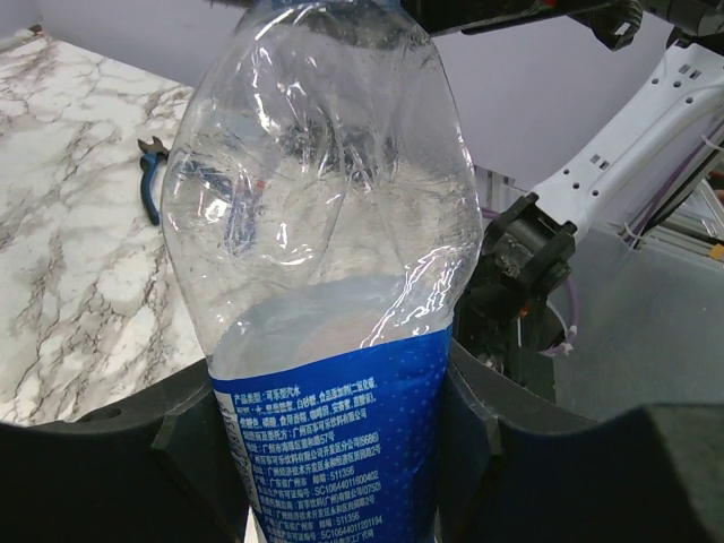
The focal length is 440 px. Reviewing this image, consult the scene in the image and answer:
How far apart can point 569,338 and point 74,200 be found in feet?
1.94

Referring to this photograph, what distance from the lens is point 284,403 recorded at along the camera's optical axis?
82 millimetres

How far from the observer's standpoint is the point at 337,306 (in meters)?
0.09

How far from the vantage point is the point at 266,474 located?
8.5cm

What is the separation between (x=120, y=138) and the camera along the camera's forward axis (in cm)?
57.5

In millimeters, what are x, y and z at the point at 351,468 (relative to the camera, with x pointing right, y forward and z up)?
(-3, 87, -38)

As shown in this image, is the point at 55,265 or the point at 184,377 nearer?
the point at 184,377

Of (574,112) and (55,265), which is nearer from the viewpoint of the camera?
(55,265)

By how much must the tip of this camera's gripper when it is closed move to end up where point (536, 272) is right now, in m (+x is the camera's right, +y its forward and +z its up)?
(0.171, 0.275, 0.024)

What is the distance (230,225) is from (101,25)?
837 millimetres

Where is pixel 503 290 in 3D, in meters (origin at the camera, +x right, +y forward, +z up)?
(0.149, 0.478, -0.014)

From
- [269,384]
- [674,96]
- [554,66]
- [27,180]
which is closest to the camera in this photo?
[269,384]

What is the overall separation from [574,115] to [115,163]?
2.100ft

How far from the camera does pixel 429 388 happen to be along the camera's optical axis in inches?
3.66

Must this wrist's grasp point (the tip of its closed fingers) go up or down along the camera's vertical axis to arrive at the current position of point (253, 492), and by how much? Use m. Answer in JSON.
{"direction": "down", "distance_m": 0.026}

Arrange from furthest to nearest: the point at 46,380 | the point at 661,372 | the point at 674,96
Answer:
the point at 661,372
the point at 674,96
the point at 46,380

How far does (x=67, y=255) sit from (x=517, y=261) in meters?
0.45

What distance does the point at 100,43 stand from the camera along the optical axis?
729 mm

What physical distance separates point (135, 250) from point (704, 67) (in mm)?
559

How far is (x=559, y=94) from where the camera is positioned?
643 mm

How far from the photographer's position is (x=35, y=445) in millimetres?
38

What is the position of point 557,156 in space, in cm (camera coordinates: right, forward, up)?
(30.8, 70.9, 19.4)

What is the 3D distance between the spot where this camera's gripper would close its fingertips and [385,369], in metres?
0.06

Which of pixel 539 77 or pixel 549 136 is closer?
pixel 539 77

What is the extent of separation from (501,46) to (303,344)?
2.154ft

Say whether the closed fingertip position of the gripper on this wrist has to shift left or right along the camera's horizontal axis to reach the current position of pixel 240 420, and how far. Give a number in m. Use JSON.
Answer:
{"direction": "left", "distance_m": 0.017}

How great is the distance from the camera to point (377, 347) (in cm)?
8.8
